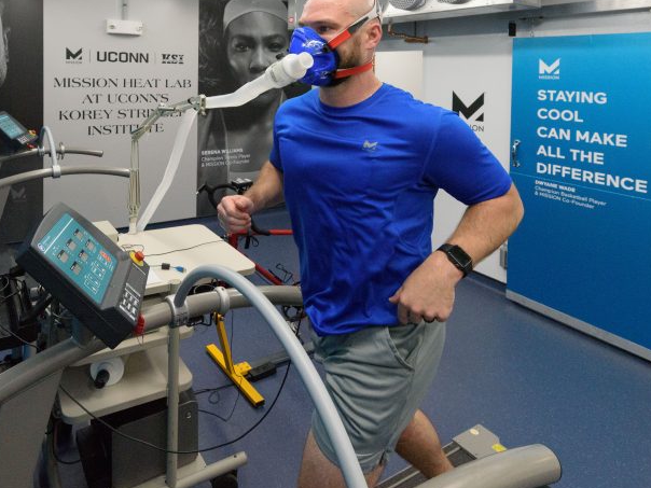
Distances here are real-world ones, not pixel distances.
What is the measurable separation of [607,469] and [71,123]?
5.26 m

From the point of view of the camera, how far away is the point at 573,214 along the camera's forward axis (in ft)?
12.8

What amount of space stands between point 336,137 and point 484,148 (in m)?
0.38

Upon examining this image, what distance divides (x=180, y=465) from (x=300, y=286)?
45.1 inches

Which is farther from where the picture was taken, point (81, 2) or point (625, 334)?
point (81, 2)

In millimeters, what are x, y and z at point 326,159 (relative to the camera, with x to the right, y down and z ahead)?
(1, -220, 1491)

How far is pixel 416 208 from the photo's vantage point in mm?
1525

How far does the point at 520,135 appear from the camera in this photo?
422 centimetres

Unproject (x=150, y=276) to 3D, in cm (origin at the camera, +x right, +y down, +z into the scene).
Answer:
(-63, 11, 209)

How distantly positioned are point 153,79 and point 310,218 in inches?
201

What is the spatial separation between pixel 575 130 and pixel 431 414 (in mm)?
2140

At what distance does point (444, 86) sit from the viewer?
16.0 feet

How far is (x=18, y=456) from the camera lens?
1.16m

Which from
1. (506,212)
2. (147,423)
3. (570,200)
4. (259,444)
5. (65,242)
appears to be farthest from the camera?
(570,200)

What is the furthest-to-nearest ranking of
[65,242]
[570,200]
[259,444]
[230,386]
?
[570,200]
[230,386]
[259,444]
[65,242]

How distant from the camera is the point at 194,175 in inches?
257

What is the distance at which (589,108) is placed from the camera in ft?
12.1

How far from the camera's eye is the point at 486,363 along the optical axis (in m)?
3.49

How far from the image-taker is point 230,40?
6446 mm

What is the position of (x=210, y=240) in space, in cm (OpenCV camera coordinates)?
(-52, -2, 263)

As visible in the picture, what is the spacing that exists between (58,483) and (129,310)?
1488 mm

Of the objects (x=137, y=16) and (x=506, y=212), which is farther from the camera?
(x=137, y=16)
